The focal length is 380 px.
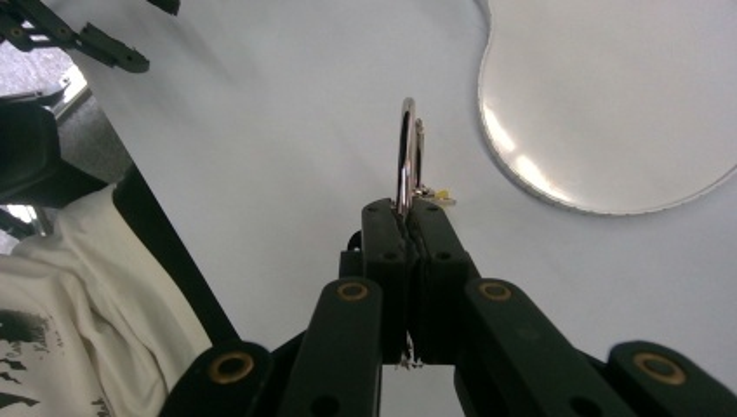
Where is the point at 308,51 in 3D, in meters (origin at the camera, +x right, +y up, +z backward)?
(-0.048, 0.128, -0.307)

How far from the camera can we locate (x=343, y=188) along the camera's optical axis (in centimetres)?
29.1

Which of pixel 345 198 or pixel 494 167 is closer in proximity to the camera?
pixel 494 167

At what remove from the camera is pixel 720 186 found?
231 millimetres

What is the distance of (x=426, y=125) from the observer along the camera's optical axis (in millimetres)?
279

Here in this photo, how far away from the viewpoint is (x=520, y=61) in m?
0.256

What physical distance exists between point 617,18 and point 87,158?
4.815 feet

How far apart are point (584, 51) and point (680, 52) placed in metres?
0.055

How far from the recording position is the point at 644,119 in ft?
0.772

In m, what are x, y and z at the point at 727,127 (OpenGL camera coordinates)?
(0.215, 0.048, -0.225)

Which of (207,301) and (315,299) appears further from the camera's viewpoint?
(207,301)

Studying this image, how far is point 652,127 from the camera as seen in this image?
0.767 feet

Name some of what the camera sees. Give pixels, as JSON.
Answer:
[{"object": "key ring", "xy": [405, 157]}]

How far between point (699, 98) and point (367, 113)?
0.213 meters

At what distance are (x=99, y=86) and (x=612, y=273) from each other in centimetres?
46.1

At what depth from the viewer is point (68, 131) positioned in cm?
126.0

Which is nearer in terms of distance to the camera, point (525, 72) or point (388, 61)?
point (525, 72)

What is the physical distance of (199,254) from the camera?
31.7 cm
